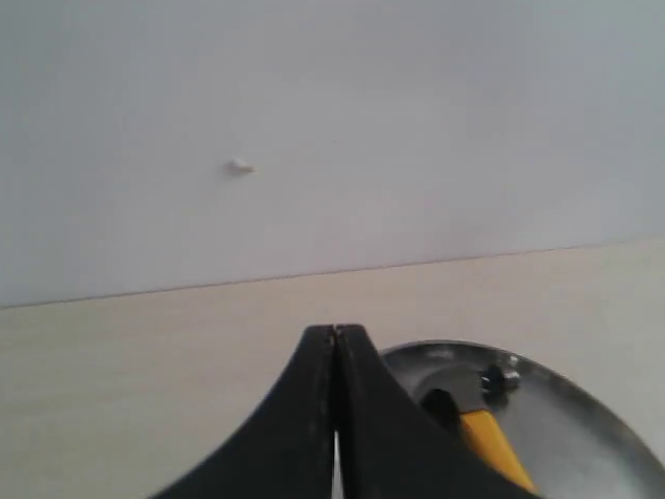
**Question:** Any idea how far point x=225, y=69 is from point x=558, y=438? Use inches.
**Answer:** Estimated: 13.9 inches.

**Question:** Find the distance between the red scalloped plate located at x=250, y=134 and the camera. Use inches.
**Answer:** I can't see the red scalloped plate here.

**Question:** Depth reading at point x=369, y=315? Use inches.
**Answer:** Somewhere near 18.8 inches.

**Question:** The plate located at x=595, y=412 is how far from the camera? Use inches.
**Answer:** About 15.8 inches.

